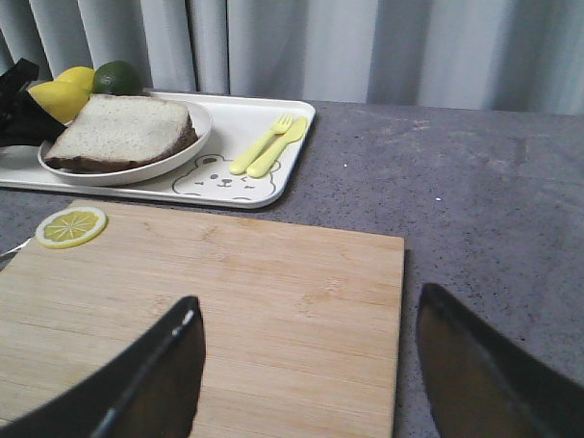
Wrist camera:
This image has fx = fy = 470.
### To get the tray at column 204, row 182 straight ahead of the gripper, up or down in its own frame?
Down

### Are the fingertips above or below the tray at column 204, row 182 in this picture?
Below

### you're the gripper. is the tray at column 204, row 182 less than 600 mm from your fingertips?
Yep

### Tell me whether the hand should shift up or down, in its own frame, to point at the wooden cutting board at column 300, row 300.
Down

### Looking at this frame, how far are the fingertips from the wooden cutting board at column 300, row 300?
Approx. 244 mm

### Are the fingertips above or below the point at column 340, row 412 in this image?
Above

